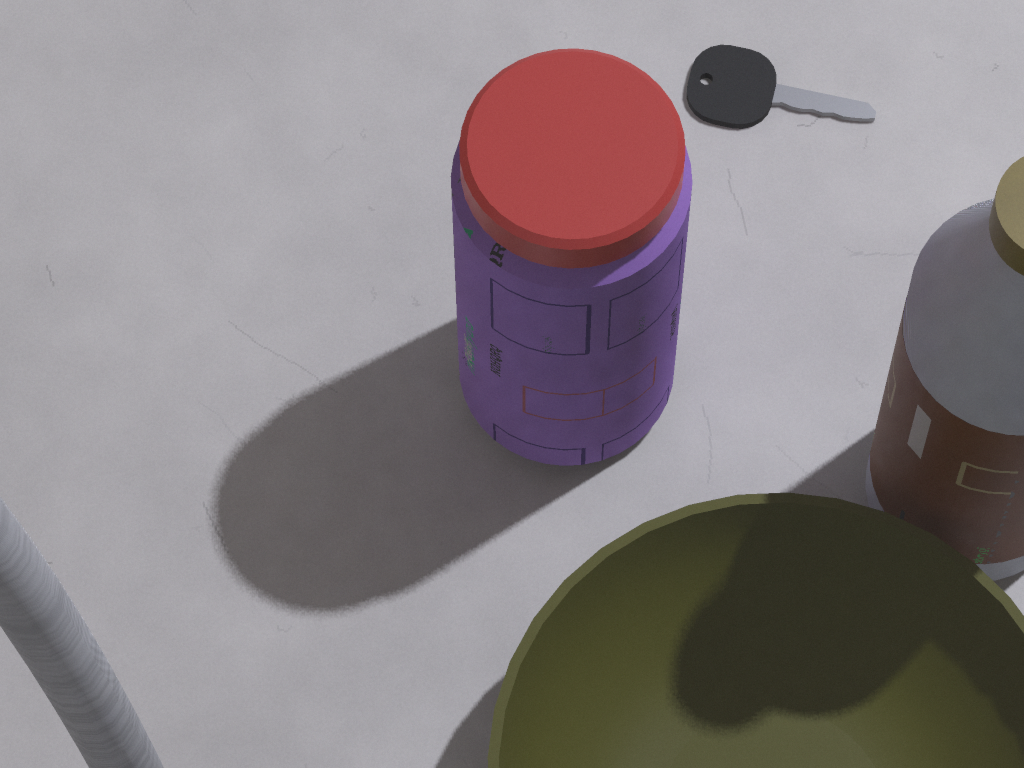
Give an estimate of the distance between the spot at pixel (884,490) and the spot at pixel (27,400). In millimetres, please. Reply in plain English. Around 253 millimeters.
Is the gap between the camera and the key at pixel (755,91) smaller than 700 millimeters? No.
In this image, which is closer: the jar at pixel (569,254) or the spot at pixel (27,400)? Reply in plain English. That would be the jar at pixel (569,254).
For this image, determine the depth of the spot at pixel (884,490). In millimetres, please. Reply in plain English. It's 984 millimeters away.
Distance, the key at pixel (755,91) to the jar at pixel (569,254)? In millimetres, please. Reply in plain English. The distance is about 194 millimeters.
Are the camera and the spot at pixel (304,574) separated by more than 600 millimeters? Yes.
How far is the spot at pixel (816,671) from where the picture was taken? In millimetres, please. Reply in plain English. Roughly 985 millimeters from the viewpoint.
